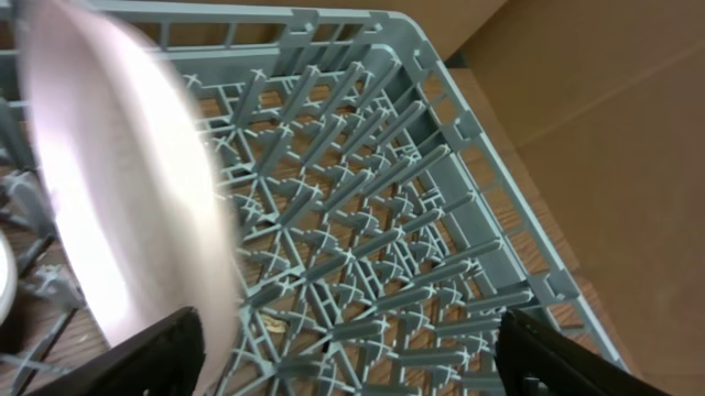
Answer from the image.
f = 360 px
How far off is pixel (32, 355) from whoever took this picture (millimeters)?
Estimated at 202 mm.
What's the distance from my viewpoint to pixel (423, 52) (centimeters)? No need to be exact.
Somewhere near 40 cm.
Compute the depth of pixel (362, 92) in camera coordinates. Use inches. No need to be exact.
16 in.
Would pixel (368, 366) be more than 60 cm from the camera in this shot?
no
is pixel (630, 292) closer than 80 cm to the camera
yes
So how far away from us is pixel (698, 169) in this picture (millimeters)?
Somewhere near 411 mm.
